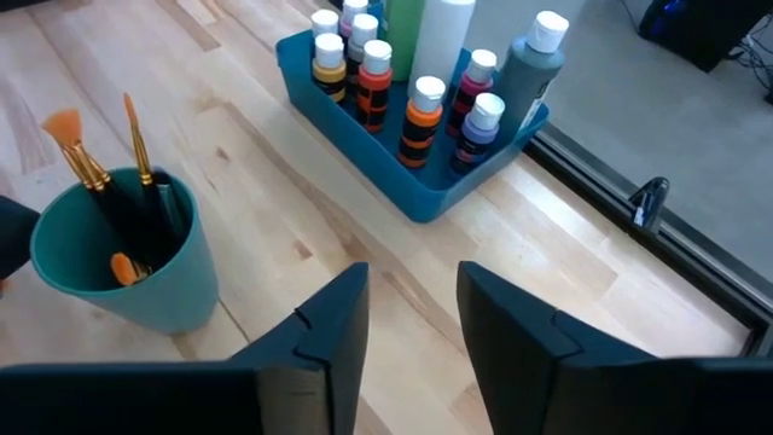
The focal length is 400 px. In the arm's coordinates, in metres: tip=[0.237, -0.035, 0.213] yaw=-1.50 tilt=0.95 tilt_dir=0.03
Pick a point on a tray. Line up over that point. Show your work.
Tray: at (423, 189)
Where the gripper would land: (381, 404)
Gap right in the picture ≈ 0.030 m
Gap up in the picture ≈ 0.160 m
Picture right, in the arm's axes = (cos(yaw), sin(yaw)) = (cos(-1.50), sin(-1.50)) = (0.071, -0.997)
Picture up, in the arm's axes = (-sin(yaw), cos(yaw)) = (0.997, 0.071)
Move = gap right · picture right + gap up · picture up = 0.030 · (0.071, -0.997) + 0.160 · (0.997, 0.071) = (0.162, -0.019) m
Goal = tip + move = (0.237, -0.035) + (0.162, -0.019) = (0.399, -0.054) m
Length of the move = √(0.162² + (-0.019)²) = 0.163 m
Lined up to begin with (within 0.02 m)? 0.163 ≥ 0.02, so no
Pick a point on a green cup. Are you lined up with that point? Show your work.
Green cup: at (167, 302)
Where the gripper would land: (381, 404)
Gap right in the picture ≈ -0.138 m
Gap up in the picture ≈ 0.043 m
Picture right, in the arm's axes = (cos(yaw), sin(yaw)) = (cos(-1.50), sin(-1.50)) = (0.071, -0.997)
Picture up, in the arm's axes = (-sin(yaw), cos(yaw)) = (0.997, 0.071)
Move = gap right · picture right + gap up · picture up = -0.138 · (0.071, -0.997) + 0.043 · (0.997, 0.071) = (0.033, 0.141) m
Goal = tip + move = (0.237, -0.035) + (0.033, 0.141) = (0.270, 0.106) m
Length of the move = √(0.033² + 0.141²) = 0.145 m
Lined up (within 0.02 m)? 0.145 ≥ 0.02, so no
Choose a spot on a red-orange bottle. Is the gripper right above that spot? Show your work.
Red-orange bottle: at (425, 104)
Where the gripper would land: (381, 404)
Gap right in the picture ≈ 0.034 m
Gap up in the picture ≈ 0.238 m
Picture right, in the arm's axes = (cos(yaw), sin(yaw)) = (cos(-1.50), sin(-1.50)) = (0.071, -0.997)
Picture up, in the arm's axes = (-sin(yaw), cos(yaw)) = (0.997, 0.071)
Move = gap right · picture right + gap up · picture up = 0.034 · (0.071, -0.997) + 0.238 · (0.997, 0.071) = (0.240, -0.017) m
Goal = tip + move = (0.237, -0.035) + (0.240, -0.017) = (0.477, -0.052) m
Length of the move = √(0.240² + (-0.017)²) = 0.241 m
Lined up (within 0.02 m)? 0.241 ≥ 0.02, so no
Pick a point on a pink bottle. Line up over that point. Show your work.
Pink bottle: at (476, 82)
Where the gripper would land: (381, 404)
Gap right in the picture ≈ 0.091 m
Gap up in the picture ≈ 0.288 m
Picture right, in the arm's axes = (cos(yaw), sin(yaw)) = (cos(-1.50), sin(-1.50)) = (0.071, -0.997)
Picture up, in the arm's axes = (-sin(yaw), cos(yaw)) = (0.997, 0.071)
Move = gap right · picture right + gap up · picture up = 0.091 · (0.071, -0.997) + 0.288 · (0.997, 0.071) = (0.294, -0.070) m
Goal = tip + move = (0.237, -0.035) + (0.294, -0.070) = (0.531, -0.105) m
Length of the move = √(0.294² + (-0.070)²) = 0.302 m
Lined up to begin with (within 0.02 m)? 0.302 ≥ 0.02, so no
